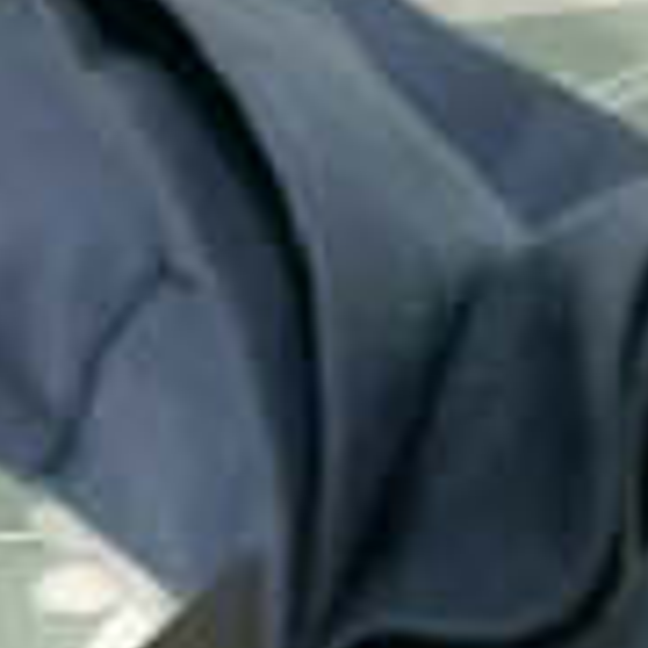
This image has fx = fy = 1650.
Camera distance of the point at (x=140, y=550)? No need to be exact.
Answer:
0.44 m
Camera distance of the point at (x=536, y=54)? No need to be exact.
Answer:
0.40 m
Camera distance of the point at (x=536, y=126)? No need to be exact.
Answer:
0.39 m
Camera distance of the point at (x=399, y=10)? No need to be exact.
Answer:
0.41 m
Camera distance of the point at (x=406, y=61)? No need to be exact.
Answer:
0.40 m
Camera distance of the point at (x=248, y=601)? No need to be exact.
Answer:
0.18 m
